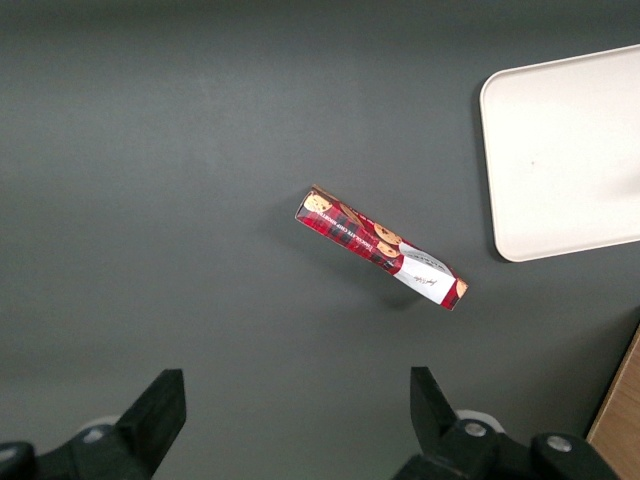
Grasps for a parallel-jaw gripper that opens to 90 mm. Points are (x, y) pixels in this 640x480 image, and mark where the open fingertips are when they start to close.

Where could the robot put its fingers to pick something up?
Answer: [[363, 274], [388, 221]]

